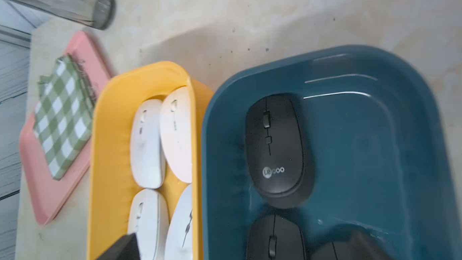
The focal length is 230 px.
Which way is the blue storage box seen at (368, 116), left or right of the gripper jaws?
Right, that's it.
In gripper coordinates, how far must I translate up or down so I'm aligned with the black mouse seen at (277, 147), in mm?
It's 25 mm down in the gripper's frame.
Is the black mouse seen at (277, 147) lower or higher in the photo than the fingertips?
In the photo, the black mouse seen at (277, 147) appears higher than the fingertips.
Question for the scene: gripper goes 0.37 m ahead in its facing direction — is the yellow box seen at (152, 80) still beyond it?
No.
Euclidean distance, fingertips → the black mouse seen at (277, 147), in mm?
Around 102 mm, I'd say.
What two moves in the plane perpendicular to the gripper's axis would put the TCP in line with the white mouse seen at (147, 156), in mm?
It's 118 mm left and 79 mm down.
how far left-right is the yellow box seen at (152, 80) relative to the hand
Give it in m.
Looks like 0.107 m left.
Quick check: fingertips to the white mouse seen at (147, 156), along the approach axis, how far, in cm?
Still 15.3 cm.
